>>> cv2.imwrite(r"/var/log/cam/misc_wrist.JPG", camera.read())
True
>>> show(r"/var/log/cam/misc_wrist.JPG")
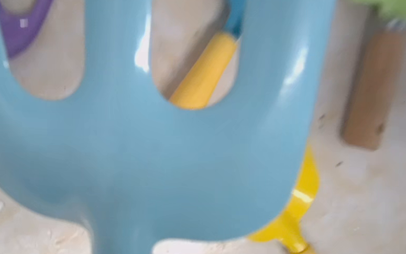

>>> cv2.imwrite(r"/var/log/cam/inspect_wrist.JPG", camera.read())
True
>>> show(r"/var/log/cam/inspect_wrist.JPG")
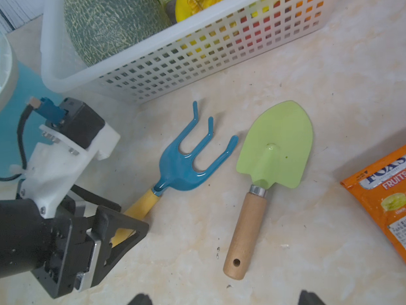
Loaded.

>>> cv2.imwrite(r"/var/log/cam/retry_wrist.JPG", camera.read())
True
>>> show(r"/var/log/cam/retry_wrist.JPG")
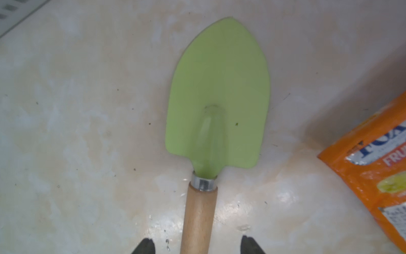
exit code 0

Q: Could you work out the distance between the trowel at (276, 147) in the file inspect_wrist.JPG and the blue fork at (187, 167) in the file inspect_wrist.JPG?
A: 11 cm
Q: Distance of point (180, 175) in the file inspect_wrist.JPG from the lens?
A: 27 cm
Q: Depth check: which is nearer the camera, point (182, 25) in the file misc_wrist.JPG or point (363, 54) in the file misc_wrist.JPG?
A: Point (182, 25) in the file misc_wrist.JPG
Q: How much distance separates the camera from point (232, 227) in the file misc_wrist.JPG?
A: 9 cm
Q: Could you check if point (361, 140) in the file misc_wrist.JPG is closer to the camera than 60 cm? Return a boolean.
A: True
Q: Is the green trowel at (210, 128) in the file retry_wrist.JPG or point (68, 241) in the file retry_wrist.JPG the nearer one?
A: The green trowel at (210, 128) in the file retry_wrist.JPG
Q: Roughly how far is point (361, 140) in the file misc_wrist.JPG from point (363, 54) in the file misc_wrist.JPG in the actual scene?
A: 6 cm
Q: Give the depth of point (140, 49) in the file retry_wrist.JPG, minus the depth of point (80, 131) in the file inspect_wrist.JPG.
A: -5 cm
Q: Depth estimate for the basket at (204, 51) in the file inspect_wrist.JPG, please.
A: 24 cm
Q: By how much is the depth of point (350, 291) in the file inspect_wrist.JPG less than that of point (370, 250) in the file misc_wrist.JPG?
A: 15 cm
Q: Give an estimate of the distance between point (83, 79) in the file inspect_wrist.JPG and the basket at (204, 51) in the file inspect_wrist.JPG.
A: 12 cm
